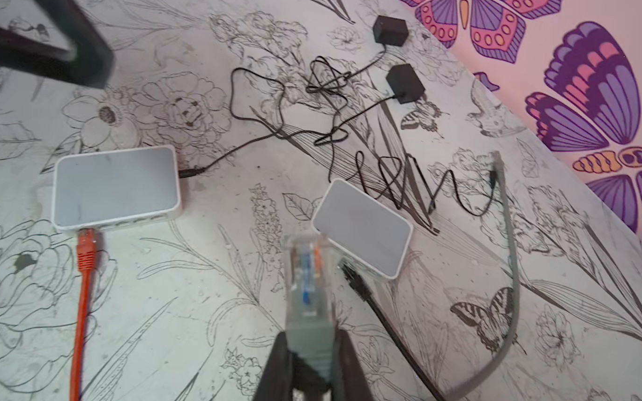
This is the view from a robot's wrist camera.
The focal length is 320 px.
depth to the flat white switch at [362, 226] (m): 0.345
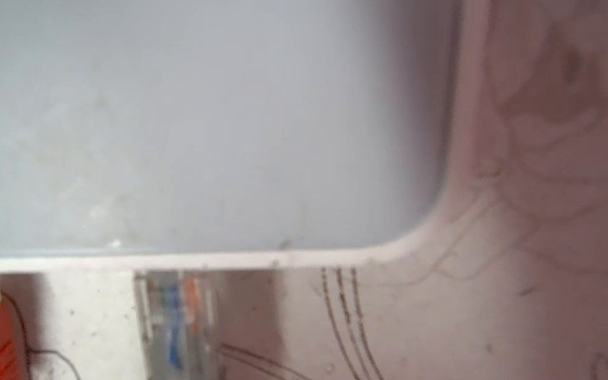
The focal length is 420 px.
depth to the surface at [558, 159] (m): 0.080
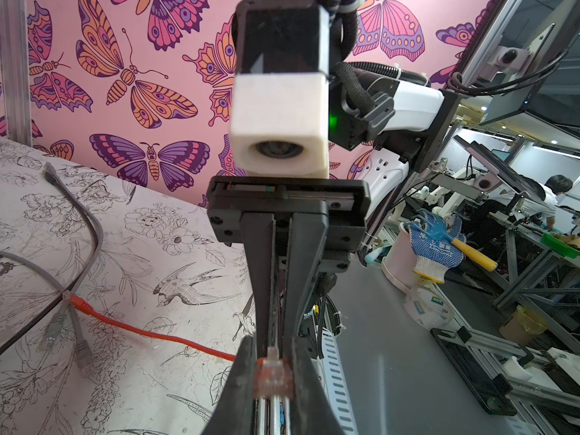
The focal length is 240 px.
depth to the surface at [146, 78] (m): 0.573
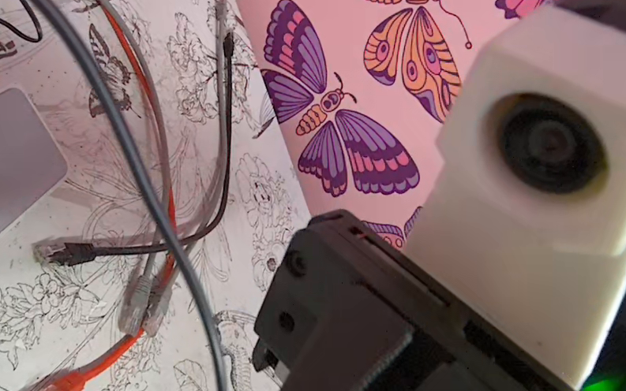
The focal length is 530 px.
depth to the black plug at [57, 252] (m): 0.332
